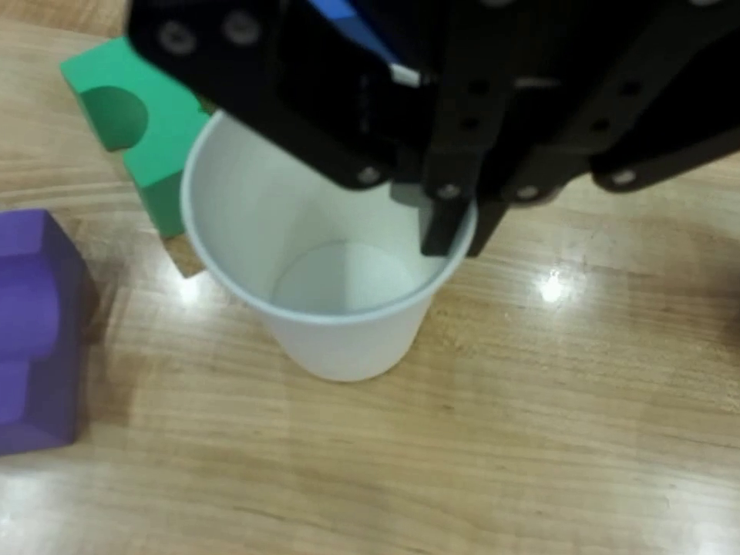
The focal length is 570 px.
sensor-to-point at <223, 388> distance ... 23.3 centimeters
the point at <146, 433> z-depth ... 22.5 centimeters
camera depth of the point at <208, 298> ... 24.9 centimeters
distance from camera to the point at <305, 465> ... 22.3 centimeters
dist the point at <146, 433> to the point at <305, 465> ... 6.7 centimeters
